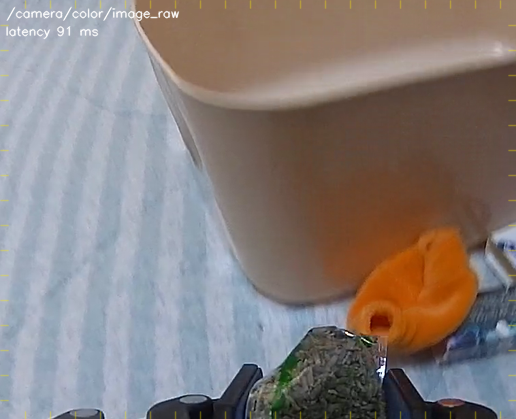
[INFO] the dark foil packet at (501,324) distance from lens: 0.18 m
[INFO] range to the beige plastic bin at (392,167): 0.16 m
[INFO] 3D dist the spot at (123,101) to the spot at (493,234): 0.26 m
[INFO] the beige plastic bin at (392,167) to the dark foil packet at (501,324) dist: 0.08 m
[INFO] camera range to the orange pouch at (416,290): 0.19 m
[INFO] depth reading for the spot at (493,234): 0.22 m
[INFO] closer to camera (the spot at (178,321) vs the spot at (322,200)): the spot at (322,200)
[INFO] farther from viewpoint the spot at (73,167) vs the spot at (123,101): the spot at (123,101)
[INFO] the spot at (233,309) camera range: 0.22 m
